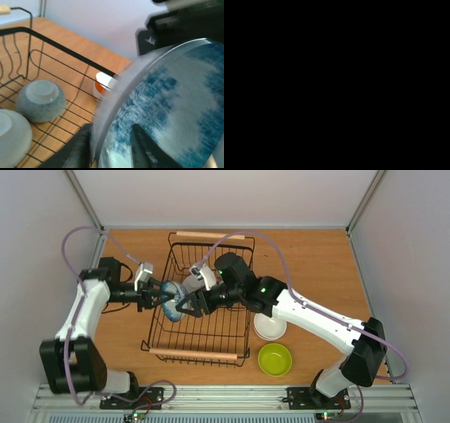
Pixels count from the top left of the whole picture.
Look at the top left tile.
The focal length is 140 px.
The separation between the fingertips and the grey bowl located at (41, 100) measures 26.3 cm.
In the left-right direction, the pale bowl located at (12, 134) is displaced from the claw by 16.9 cm left.
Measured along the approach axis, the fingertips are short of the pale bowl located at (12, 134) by 9.5 cm.
